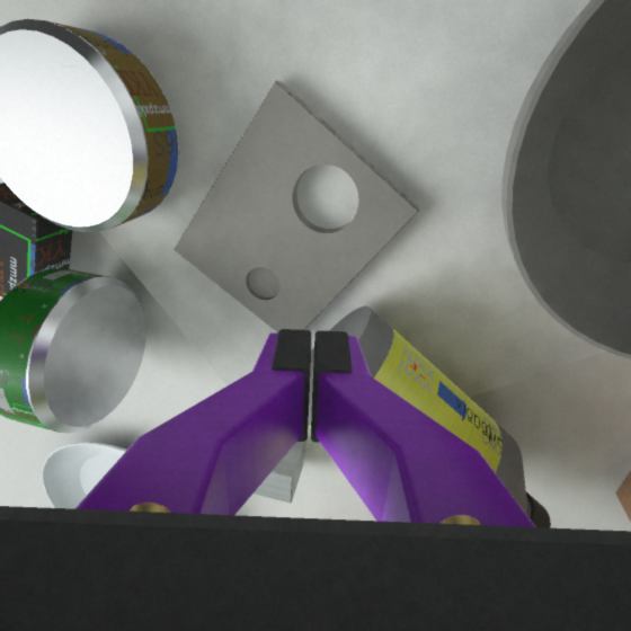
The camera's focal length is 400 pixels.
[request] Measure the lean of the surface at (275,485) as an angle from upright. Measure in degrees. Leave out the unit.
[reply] 90
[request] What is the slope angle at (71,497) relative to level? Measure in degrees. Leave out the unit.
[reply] 25
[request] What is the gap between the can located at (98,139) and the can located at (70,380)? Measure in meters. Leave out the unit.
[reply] 0.023
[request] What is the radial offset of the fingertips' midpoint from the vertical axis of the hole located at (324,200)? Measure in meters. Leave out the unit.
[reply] 0.028
